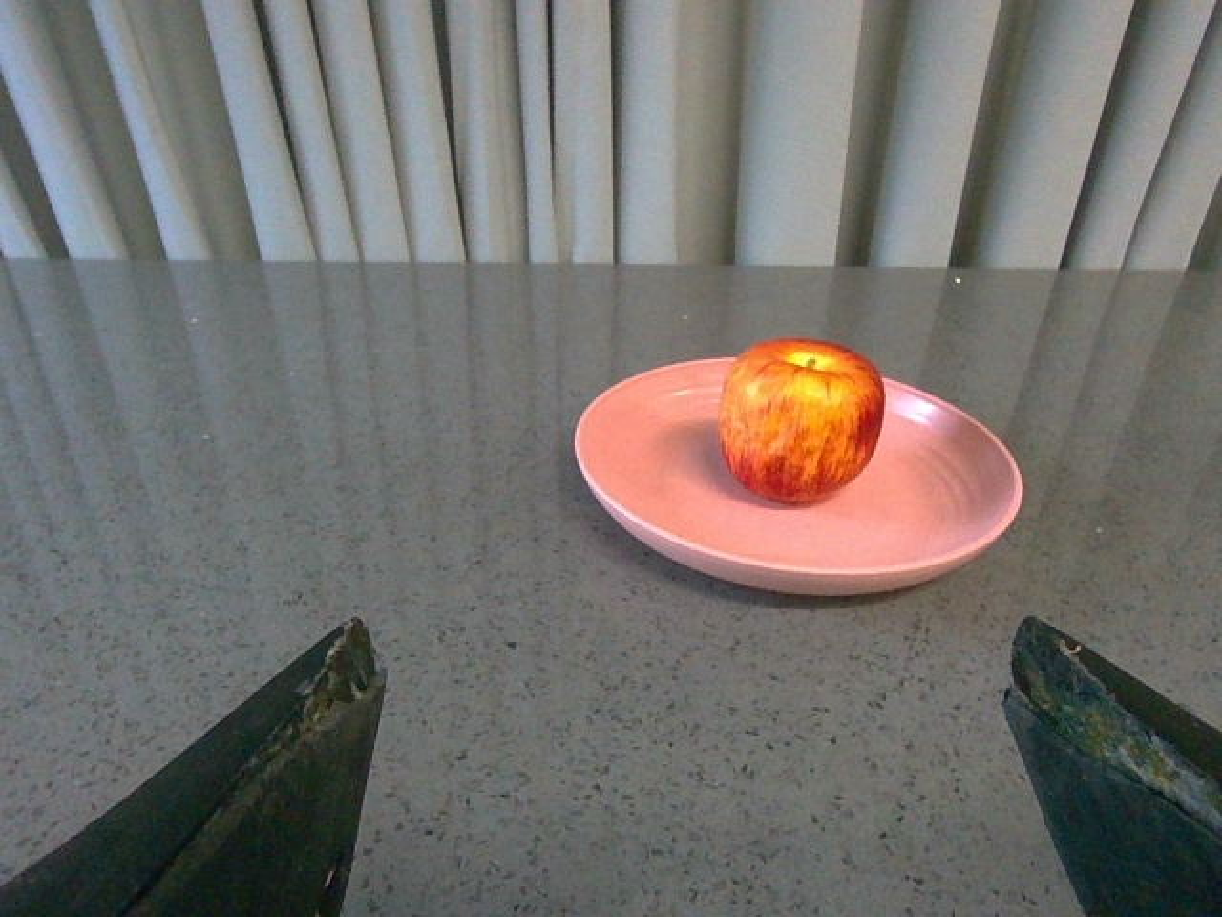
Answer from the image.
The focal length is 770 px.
Prompt: Is the apple more than 1.9 in in width?
Response: yes

Prompt: Which is nearest the camera out of the plate and the apple? Reply in plain English.
Response: That would be the apple.

